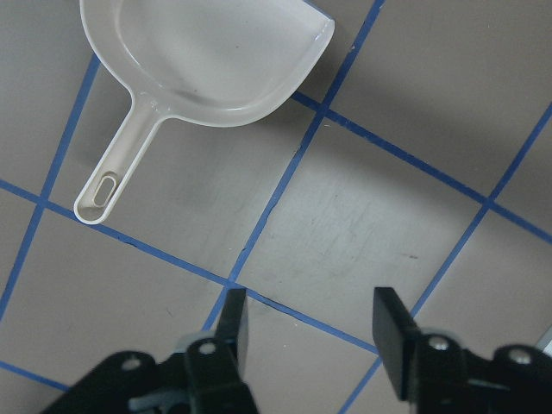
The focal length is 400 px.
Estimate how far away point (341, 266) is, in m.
0.505
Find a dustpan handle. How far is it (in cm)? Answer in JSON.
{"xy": [95, 203], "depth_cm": 39.0}
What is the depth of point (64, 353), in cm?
51.7
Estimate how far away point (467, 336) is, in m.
0.548
